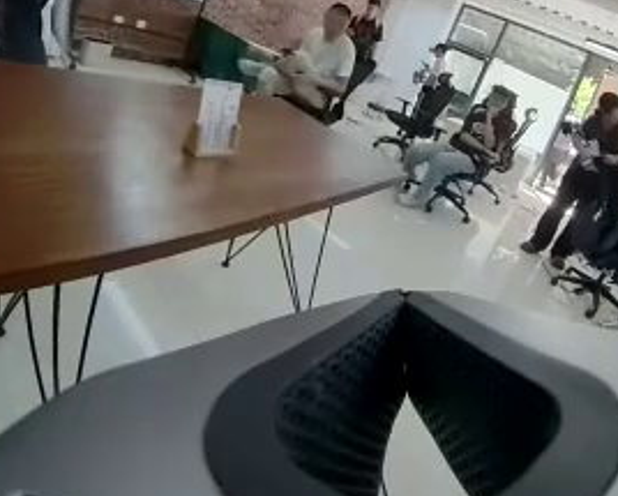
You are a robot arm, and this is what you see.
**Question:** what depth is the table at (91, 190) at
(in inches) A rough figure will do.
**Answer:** Close to 18 inches.

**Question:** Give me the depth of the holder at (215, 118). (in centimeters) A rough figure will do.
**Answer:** Maybe 66 centimeters.

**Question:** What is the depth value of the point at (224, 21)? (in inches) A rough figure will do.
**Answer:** It's roughly 144 inches from the lens.

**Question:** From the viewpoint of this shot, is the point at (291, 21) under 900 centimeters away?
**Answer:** Yes

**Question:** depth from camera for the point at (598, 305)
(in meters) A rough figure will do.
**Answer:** Approximately 2.15 meters.

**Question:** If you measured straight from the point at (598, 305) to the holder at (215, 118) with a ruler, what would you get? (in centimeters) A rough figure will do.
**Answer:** 282 centimeters

